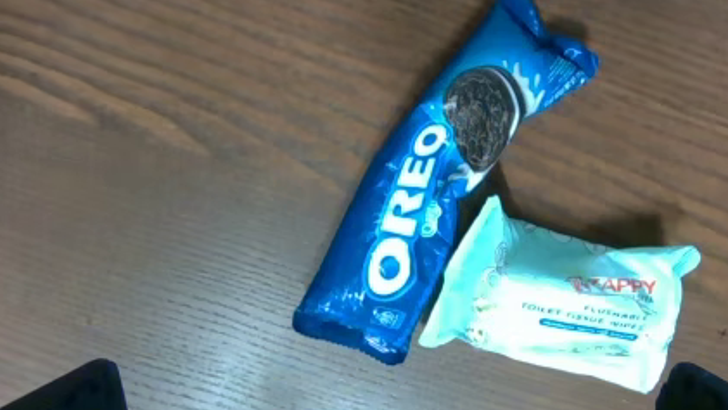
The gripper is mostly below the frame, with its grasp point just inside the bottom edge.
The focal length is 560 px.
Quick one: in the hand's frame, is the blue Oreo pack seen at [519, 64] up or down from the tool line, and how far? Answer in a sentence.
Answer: I'd say 1.1 centimeters up.
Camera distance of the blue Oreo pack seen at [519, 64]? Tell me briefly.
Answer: 26.2 centimeters.
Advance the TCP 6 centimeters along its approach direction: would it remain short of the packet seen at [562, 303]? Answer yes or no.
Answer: yes
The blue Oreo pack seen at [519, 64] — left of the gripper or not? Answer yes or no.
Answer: no
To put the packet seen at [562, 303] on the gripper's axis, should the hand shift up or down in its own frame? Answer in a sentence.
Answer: It's down in the gripper's frame.
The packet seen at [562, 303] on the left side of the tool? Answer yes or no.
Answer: no
